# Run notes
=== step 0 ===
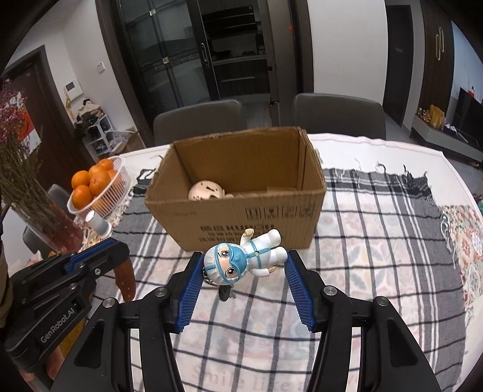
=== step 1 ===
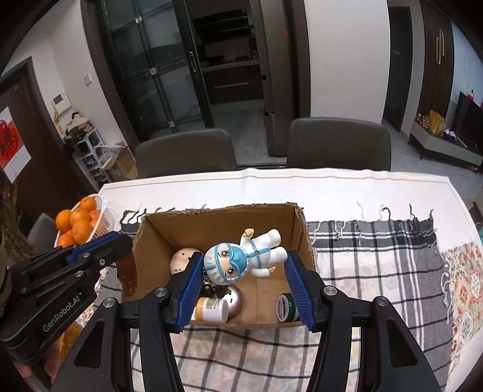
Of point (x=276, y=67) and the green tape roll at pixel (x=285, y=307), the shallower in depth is the green tape roll at pixel (x=285, y=307).
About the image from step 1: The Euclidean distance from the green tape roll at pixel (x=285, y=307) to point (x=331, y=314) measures 20.9 centimetres.
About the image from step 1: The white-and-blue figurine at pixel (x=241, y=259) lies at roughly 10.6 centimetres from the camera.
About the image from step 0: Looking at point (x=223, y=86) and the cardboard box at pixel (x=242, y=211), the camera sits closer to the cardboard box at pixel (x=242, y=211).
